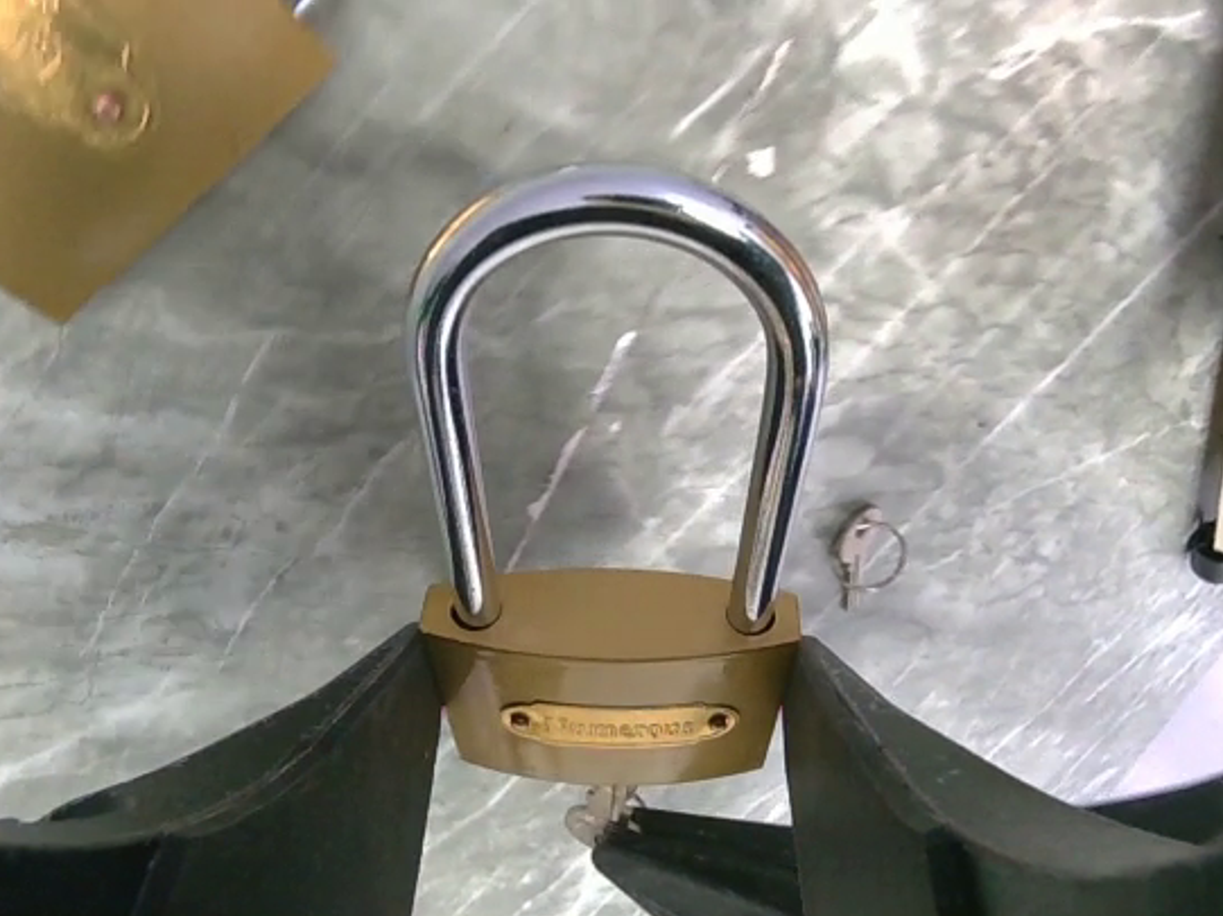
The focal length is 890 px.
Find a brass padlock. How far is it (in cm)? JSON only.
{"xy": [584, 675], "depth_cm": 12.8}
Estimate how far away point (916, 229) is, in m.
0.212
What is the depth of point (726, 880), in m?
0.174
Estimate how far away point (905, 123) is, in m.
0.193
